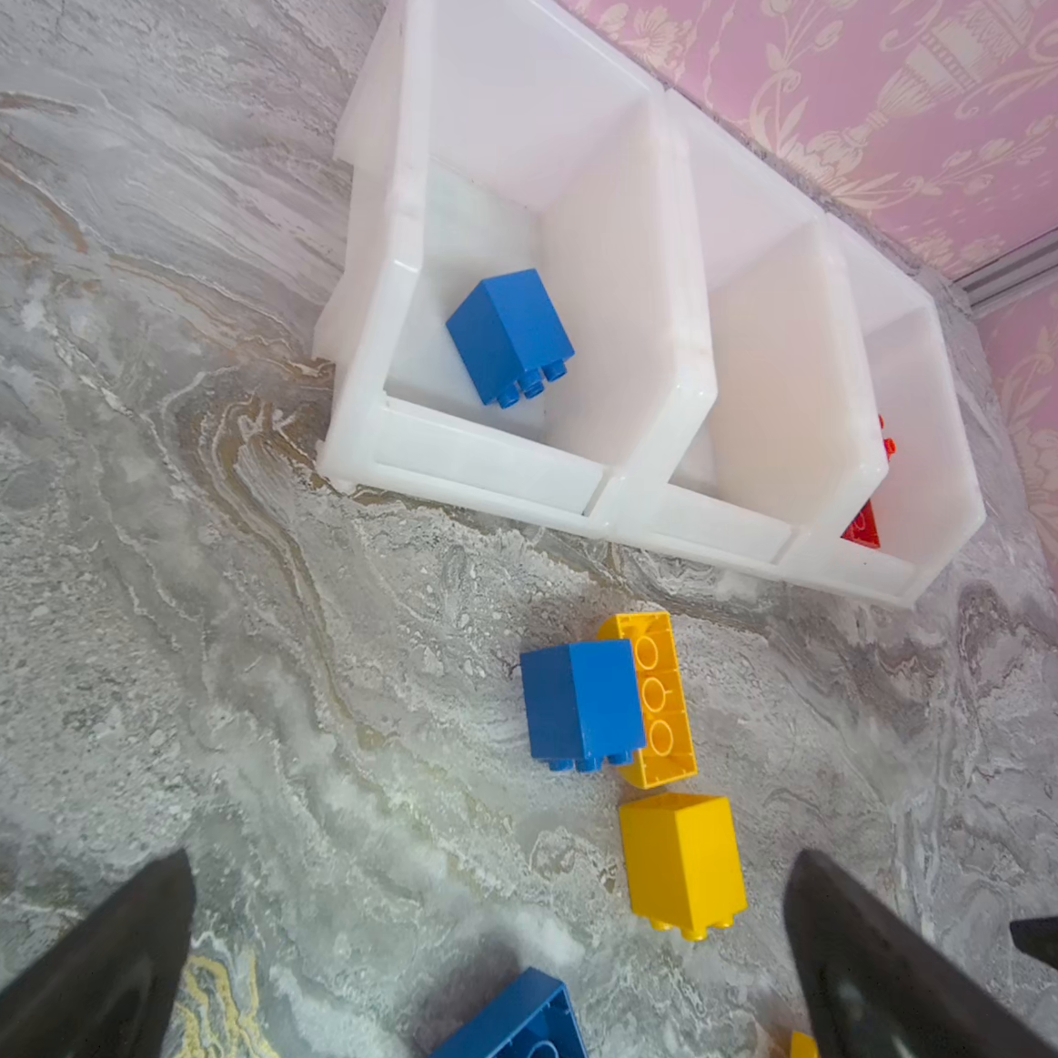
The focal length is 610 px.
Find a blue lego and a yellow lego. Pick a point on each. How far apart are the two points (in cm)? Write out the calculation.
Blue lego: at (510, 338), depth ≈ 24.2 cm
Yellow lego: at (680, 843), depth ≈ 22.9 cm
Gap in the image plane ≈ 19.1 cm
Depth gap = 24.2 - 22.9 = 1.3 cm
Total distance = √(gap in the image plane² + depth gap²) = √(19.1² + 1.3²) = 19.1 cm
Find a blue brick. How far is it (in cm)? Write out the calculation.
Pixel: (583, 695)
Edge pixels: (526, 714), (638, 700)
Span in pixels = √((638 - 526)² + (714 - 700)²) = 113 px
True span ≈ 4.3 cm
Depth = focal length × true span / span in pixels = 610 × 4.3 / 113 = 23.2 cm
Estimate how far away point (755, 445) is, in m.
0.33
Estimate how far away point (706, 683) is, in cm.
30.5
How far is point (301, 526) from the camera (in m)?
0.21
